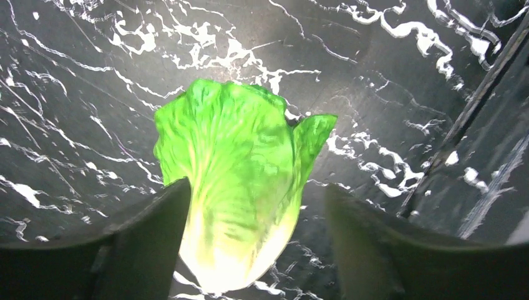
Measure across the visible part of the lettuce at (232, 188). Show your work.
True span ≈ 12.5 cm
Edge pixels: (159, 160), (298, 214)
Span in the image = √((298 - 159)² + (214 - 160)²) = 149 px
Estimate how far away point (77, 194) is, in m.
0.267
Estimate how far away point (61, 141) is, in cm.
26.0
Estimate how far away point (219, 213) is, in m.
0.194
